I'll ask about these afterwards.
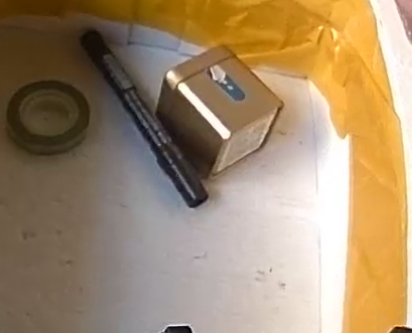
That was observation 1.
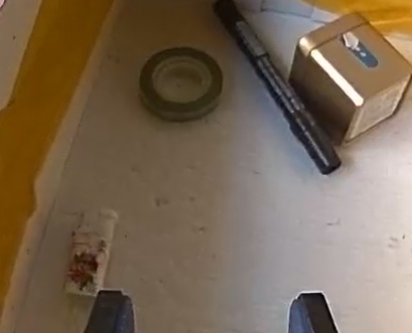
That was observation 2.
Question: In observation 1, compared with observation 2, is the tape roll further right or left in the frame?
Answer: left

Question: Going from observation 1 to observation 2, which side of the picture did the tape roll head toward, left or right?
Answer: right

